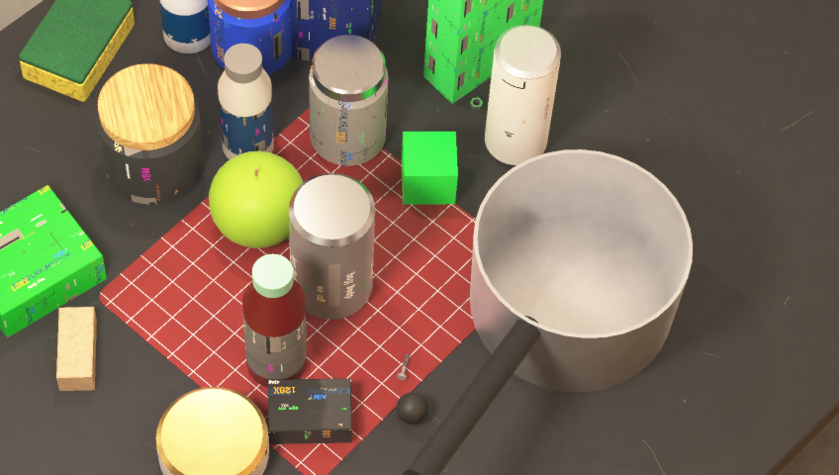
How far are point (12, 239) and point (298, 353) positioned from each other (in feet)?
0.825

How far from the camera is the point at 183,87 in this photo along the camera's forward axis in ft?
5.638

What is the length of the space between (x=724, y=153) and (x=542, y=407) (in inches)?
11.49

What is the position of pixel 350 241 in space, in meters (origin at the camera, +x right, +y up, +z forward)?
(-0.052, -0.003, 1.621)

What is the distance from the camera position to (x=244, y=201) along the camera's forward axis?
5.566 feet

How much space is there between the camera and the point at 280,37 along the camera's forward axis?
180.3cm

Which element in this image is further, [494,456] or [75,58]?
[75,58]

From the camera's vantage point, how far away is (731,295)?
1.748 metres

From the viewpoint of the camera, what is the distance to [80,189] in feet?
5.830

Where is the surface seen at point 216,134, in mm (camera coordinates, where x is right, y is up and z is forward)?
(-172, 87, 1810)

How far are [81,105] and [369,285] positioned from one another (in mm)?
310

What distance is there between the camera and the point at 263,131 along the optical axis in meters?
1.759

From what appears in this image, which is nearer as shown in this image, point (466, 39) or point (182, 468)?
point (182, 468)

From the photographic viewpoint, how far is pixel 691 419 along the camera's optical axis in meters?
1.688

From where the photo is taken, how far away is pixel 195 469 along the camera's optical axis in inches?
63.41

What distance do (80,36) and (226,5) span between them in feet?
0.467
